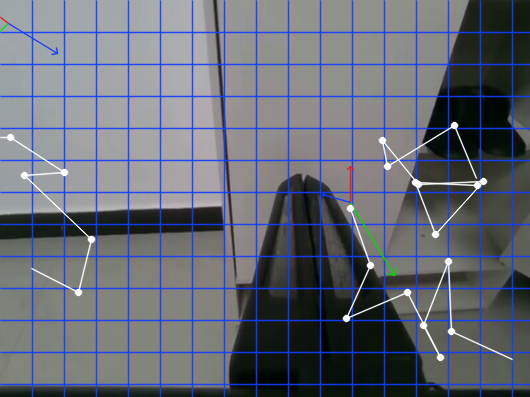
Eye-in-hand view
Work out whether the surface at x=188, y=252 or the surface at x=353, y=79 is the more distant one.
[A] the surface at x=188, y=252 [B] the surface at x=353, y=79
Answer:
[A]
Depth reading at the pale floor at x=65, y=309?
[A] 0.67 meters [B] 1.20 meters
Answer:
[A]
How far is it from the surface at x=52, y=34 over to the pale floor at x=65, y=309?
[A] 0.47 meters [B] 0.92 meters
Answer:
[A]
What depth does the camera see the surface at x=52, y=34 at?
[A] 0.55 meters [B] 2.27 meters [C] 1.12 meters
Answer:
[A]
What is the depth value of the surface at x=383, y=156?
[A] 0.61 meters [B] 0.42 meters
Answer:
[B]
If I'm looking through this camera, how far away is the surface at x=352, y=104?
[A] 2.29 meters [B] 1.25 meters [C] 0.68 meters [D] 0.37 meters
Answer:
[D]
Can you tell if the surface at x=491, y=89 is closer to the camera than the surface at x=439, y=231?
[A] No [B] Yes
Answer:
[B]
